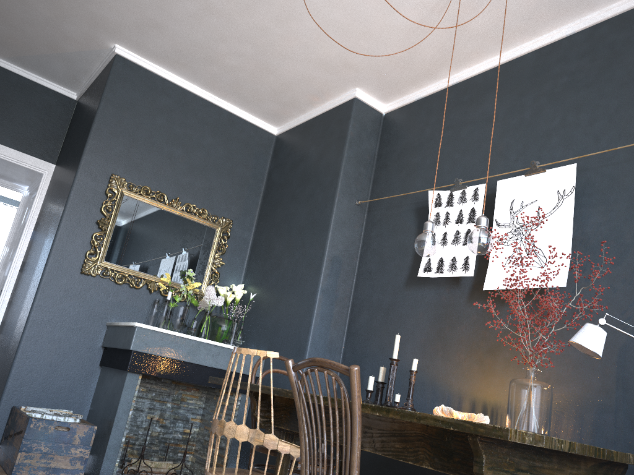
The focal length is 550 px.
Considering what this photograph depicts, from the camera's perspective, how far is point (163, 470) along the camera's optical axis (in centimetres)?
371

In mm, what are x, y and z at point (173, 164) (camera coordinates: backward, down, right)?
(-4384, -651, -1145)

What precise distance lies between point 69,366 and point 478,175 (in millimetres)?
2990

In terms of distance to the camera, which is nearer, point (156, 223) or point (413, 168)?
point (413, 168)

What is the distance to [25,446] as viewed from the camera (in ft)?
9.96

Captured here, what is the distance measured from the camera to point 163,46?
4.08 m

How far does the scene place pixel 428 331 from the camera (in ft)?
10.7

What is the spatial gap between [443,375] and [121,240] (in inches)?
97.8

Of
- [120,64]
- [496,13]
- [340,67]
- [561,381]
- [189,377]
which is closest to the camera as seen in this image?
[561,381]

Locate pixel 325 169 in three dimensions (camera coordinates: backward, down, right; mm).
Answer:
(-4166, -581, 68)

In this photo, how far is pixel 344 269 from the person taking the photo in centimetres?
391

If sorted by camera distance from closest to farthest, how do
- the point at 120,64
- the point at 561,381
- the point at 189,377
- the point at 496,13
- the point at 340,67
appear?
the point at 561,381 → the point at 496,13 → the point at 189,377 → the point at 340,67 → the point at 120,64

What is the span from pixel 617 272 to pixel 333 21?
222 centimetres

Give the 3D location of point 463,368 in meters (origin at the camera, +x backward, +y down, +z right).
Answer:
(-2.98, 0.67, 0.80)

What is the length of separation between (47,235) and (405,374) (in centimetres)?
274

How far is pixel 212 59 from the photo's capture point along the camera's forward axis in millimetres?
4131

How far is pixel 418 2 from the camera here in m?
3.18

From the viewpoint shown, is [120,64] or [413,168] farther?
[120,64]

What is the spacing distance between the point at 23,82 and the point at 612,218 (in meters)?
4.75

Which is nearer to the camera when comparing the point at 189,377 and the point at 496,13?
the point at 496,13

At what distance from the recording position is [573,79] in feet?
9.90

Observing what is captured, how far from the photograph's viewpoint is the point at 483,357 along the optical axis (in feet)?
9.54

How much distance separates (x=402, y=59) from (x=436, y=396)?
2.20m
